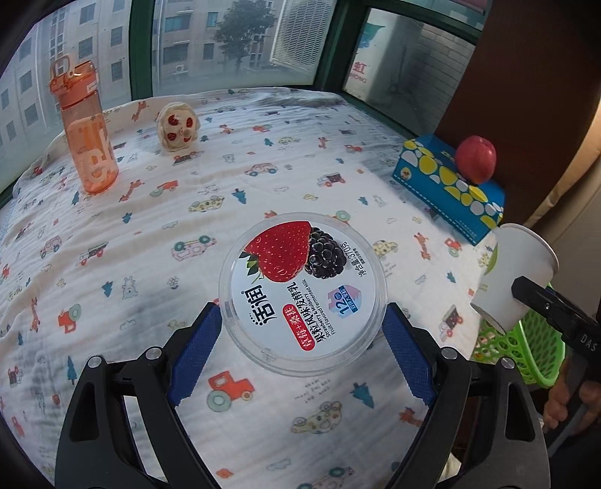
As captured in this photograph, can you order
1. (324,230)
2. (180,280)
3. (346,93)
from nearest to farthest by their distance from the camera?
1. (324,230)
2. (180,280)
3. (346,93)

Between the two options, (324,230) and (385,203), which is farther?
(385,203)

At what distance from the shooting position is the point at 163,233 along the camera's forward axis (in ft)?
0.819

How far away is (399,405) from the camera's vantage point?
0.175 metres

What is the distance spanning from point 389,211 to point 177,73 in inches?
23.35

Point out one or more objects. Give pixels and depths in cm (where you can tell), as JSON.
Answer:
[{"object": "printed cloth", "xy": [150, 233], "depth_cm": 24.5}, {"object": "green basket", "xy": [526, 354]}, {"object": "cup", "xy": [514, 257]}, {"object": "orange water bottle", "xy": [85, 132]}, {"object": "round yogurt tub", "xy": [302, 290], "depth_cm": 11.3}, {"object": "small plush toy", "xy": [177, 126], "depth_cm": 31.1}]

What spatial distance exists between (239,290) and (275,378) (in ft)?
0.400

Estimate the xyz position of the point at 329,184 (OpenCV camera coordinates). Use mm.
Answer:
(44, -96, 369)

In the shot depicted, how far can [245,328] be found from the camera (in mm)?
103

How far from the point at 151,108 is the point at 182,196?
1.057 feet

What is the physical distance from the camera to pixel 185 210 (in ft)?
0.912

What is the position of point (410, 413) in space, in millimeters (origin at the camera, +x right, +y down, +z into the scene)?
(110, 174, 169)

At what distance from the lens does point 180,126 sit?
12.33 inches

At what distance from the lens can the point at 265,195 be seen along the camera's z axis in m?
0.324

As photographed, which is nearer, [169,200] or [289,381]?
[289,381]

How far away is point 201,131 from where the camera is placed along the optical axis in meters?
0.407

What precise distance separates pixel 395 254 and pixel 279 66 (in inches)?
26.40

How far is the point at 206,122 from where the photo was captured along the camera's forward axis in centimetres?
43.5
